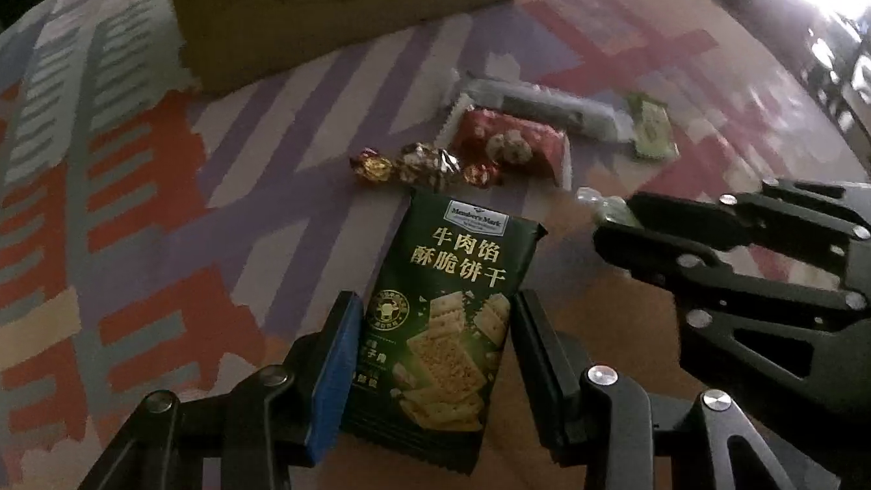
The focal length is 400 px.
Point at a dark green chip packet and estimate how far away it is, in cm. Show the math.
Location: (435, 322)
Endpoints: (366, 307), (502, 348)
Size in pixels = √((502 − 366)² + (348 − 307)²) = 142 px
True size ≈ 4.3 cm
Distance from the camera = focal length × true size / size in pixels = 400 × 4.3 / 142 = 12.1 cm
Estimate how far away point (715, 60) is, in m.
0.281
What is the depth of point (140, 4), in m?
0.263
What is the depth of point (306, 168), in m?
0.182
